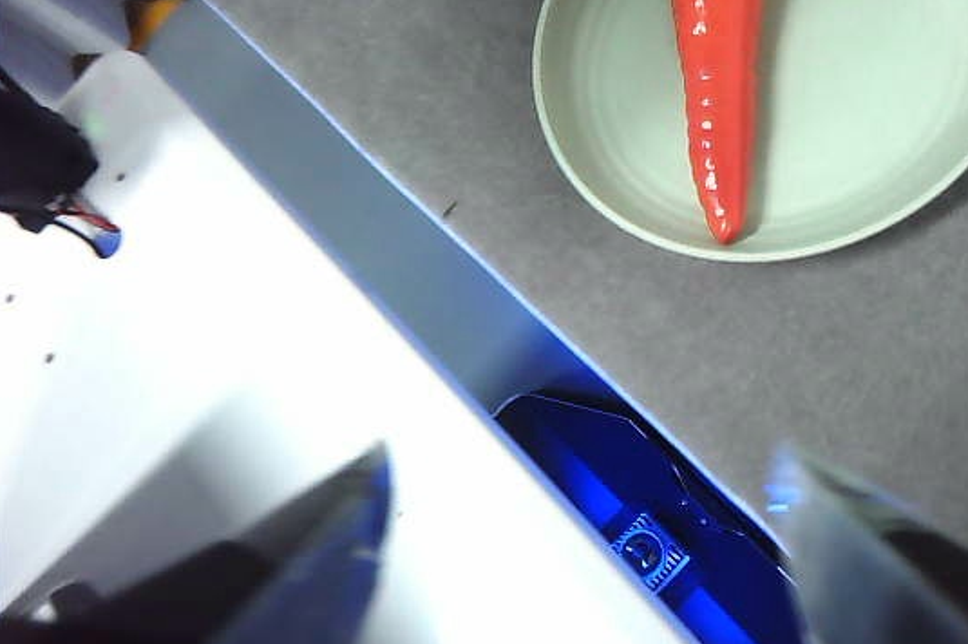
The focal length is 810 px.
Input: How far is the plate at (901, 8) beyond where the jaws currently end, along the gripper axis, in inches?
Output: The plate at (901, 8): 9.6 in.
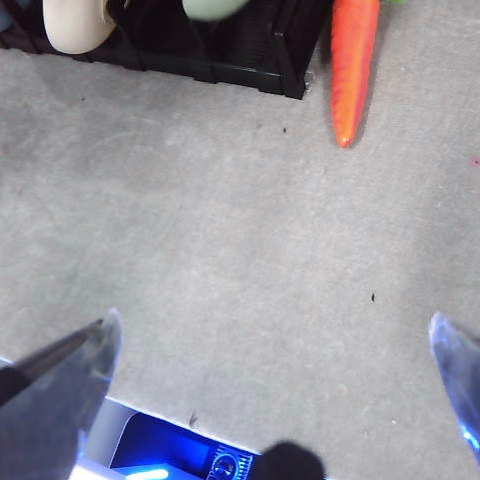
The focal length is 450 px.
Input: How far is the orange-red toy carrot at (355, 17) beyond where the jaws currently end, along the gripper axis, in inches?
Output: The orange-red toy carrot at (355, 17): 11.7 in.
